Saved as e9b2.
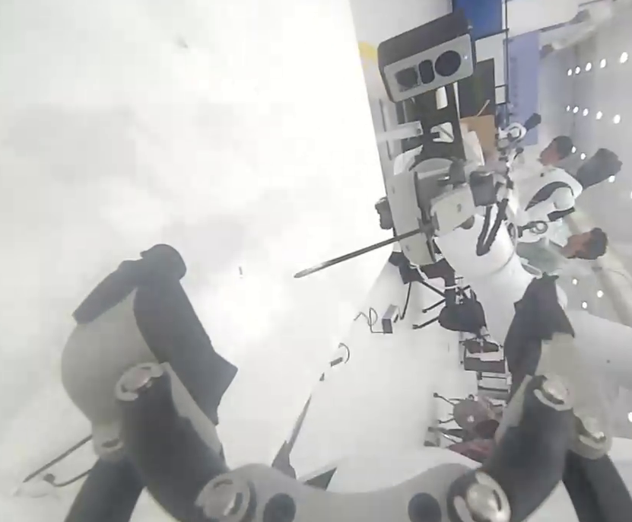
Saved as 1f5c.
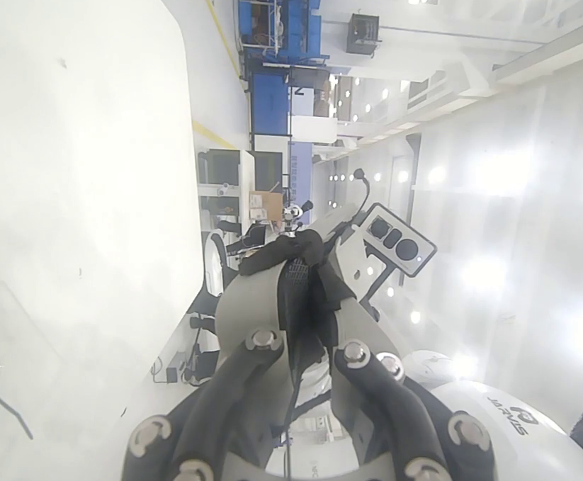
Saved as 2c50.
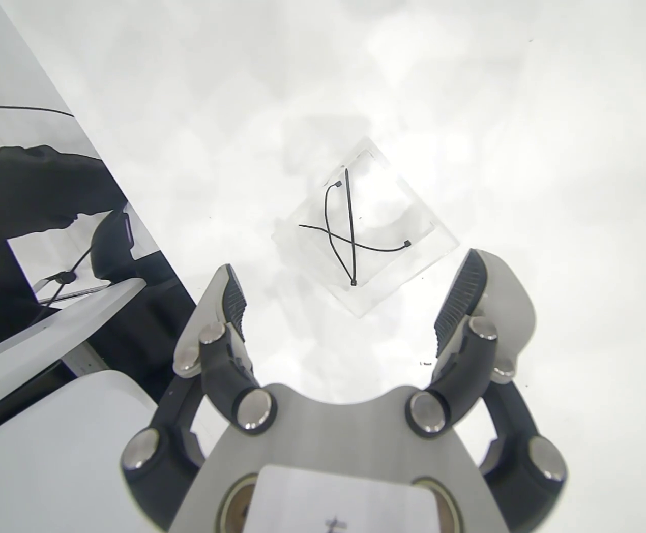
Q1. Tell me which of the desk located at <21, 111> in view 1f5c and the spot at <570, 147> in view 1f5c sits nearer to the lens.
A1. the desk located at <21, 111> in view 1f5c

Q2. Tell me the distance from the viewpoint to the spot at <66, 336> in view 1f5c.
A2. approximately 331 mm

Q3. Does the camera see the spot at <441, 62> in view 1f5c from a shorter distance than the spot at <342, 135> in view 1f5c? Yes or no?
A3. yes

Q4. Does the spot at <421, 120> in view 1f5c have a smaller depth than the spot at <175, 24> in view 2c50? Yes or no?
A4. no

